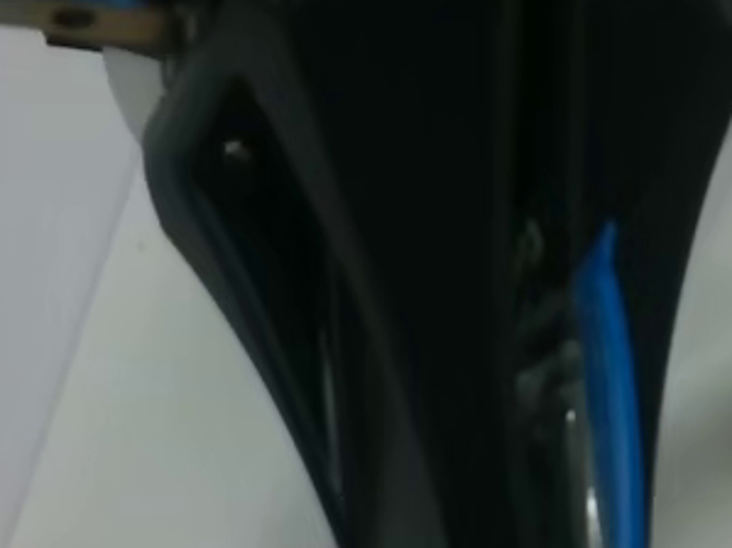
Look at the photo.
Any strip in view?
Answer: Yes.
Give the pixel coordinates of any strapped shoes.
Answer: I can't tell, because I don't see any strapped shoes.
